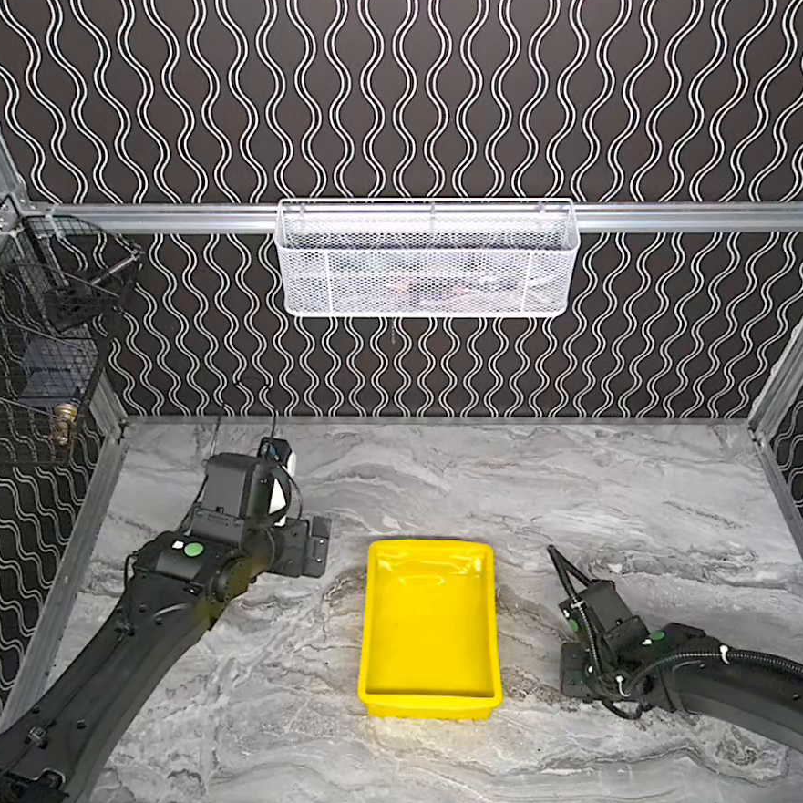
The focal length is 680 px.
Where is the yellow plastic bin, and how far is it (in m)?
(431, 648), 0.930 m
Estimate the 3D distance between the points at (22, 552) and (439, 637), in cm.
61.3
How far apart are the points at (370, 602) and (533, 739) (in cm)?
27.5
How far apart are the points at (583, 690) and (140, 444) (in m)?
0.848
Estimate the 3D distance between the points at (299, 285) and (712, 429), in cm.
77.9
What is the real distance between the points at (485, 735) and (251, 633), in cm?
35.3
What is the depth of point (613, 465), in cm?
117.1
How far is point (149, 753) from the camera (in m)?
0.869
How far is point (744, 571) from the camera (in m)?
1.037
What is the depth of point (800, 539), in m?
1.137
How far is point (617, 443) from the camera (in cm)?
120.0
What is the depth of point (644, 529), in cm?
108.9
